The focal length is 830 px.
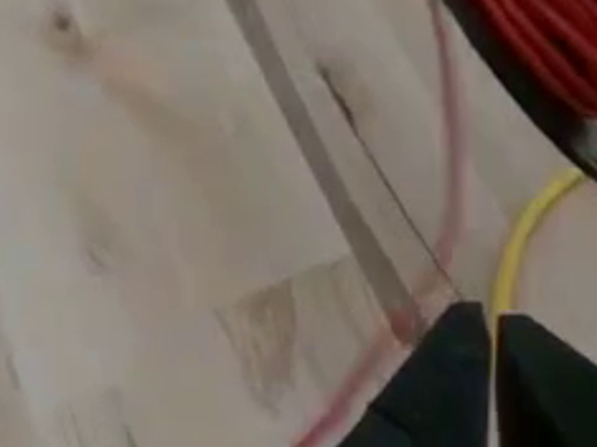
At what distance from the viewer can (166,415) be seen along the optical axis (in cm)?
21.0

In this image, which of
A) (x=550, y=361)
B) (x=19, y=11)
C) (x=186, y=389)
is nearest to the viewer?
(x=550, y=361)

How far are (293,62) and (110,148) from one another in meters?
0.061

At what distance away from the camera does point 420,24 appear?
26.5 cm

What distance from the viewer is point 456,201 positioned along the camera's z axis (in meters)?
0.234

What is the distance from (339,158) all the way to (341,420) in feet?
0.253

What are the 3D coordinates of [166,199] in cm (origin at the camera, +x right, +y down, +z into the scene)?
(-3.6, -0.7, 23.9)

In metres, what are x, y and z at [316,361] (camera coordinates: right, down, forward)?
(0.005, 0.035, 0.213)

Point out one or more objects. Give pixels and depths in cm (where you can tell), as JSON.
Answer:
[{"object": "table", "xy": [171, 326], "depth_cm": 22.1}, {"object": "loose red strand", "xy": [448, 151]}, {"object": "red strand bends", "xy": [372, 359]}]

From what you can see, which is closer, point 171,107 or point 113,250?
point 113,250

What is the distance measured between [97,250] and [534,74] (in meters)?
0.146

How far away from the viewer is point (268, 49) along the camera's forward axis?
0.263 meters

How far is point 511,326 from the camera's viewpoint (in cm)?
9.7

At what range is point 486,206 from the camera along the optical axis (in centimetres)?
23.2

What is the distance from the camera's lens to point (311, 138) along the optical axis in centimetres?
24.6

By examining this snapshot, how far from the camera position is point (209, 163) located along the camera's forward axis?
0.800 ft

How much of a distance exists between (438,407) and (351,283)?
0.489 feet

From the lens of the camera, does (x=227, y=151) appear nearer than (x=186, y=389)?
No
